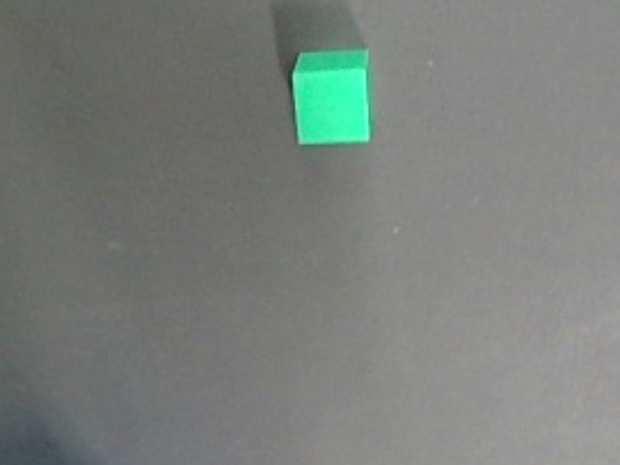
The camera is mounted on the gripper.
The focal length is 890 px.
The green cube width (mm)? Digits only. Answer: 36
